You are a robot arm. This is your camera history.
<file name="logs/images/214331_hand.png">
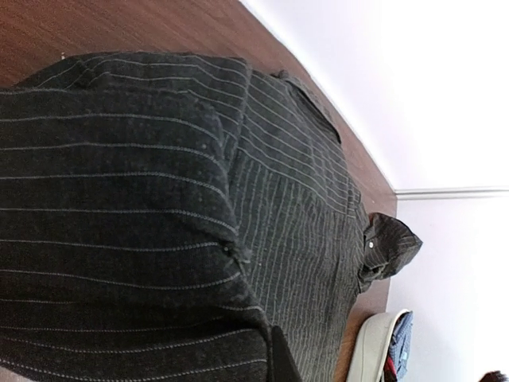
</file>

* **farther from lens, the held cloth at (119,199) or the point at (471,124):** the point at (471,124)
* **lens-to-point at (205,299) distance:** 4 inches
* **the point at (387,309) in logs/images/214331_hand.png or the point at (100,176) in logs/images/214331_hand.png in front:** the point at (100,176) in logs/images/214331_hand.png
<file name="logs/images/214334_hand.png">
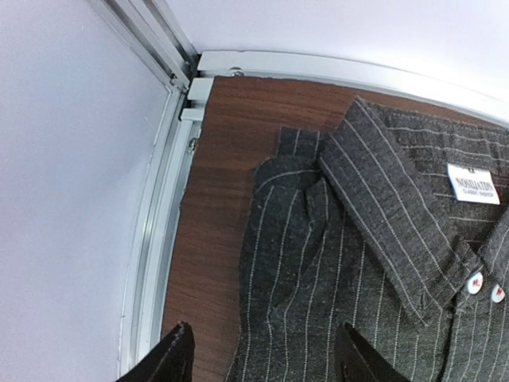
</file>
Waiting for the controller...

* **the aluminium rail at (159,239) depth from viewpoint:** 7 inches
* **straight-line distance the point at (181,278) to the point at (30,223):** 4 inches
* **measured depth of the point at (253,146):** 7 inches
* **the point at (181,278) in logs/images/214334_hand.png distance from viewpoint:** 6 inches
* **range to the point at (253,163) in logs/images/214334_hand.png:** 7 inches
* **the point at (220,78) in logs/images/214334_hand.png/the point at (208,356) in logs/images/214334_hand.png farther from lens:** the point at (220,78) in logs/images/214334_hand.png
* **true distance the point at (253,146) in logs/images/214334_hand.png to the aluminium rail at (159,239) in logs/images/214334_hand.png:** 3 inches
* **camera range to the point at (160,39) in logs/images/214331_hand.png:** 7 inches
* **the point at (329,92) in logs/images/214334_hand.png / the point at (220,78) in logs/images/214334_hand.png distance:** 3 inches
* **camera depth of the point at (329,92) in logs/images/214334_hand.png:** 7 inches
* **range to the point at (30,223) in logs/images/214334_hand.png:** 4 inches
